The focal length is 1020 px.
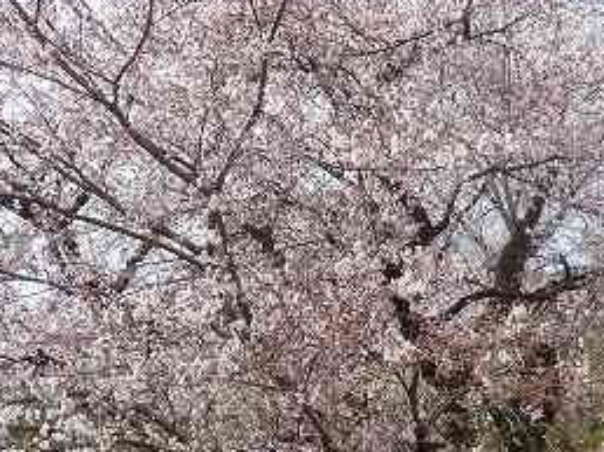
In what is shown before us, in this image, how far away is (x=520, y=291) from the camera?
5618 millimetres

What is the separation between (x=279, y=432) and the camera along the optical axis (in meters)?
4.47

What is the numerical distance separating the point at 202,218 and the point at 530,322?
1.69 meters

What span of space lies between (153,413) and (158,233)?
2.61 ft

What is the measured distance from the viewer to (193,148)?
4.58 m

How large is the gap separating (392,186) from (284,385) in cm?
114

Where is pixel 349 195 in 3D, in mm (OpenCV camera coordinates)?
(220, -137, 4789)

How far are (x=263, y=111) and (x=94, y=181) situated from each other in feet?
2.70

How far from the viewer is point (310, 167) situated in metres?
4.86

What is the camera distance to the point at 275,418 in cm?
450

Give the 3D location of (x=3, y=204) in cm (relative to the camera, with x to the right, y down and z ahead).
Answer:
(-133, -9, 450)

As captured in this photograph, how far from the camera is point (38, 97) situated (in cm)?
469

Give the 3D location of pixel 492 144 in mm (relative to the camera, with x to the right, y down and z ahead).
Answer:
(876, -372, 4813)

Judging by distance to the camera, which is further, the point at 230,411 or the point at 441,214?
the point at 441,214

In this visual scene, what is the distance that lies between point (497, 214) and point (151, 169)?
7.44 feet

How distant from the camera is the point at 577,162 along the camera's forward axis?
549 centimetres

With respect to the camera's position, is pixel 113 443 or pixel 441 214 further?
pixel 441 214

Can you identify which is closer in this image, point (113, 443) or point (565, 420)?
point (113, 443)

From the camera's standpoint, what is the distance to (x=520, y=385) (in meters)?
4.64

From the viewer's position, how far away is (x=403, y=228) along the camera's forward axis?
514 cm

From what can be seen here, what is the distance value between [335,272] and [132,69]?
1303 mm
